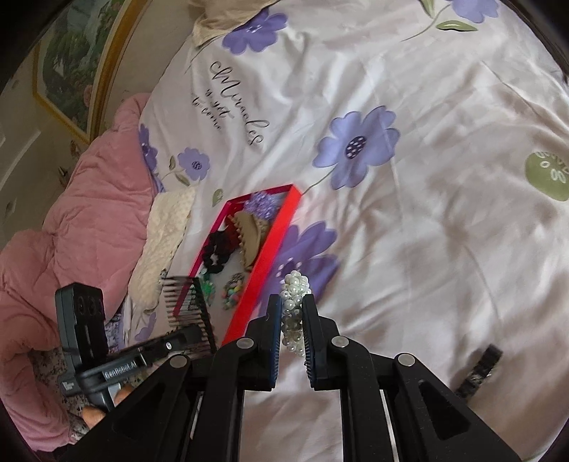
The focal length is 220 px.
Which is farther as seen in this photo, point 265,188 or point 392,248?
point 265,188

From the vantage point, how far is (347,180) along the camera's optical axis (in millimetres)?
318

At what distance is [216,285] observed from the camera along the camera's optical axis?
39.0cm

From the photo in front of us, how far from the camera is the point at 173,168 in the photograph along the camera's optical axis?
701 mm

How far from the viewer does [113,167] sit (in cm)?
60.5

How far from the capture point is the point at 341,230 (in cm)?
27.2

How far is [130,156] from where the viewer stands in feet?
2.095

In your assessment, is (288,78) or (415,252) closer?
(415,252)

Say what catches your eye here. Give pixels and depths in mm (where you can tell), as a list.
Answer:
- pearl bracelet [293,305]
- sheet [444,213]: 178 mm
- quilt [82,220]

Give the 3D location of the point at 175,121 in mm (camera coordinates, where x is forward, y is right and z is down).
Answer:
(530, -348, -378)

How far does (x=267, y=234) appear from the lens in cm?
34.3

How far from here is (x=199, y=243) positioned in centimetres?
53.8

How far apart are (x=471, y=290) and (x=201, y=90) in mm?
649

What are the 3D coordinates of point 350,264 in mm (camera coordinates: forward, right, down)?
(228, 66, 22)

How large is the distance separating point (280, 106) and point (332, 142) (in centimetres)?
17.2

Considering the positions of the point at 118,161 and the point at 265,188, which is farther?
the point at 118,161

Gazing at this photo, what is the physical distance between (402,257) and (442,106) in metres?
0.241

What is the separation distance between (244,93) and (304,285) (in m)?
0.490
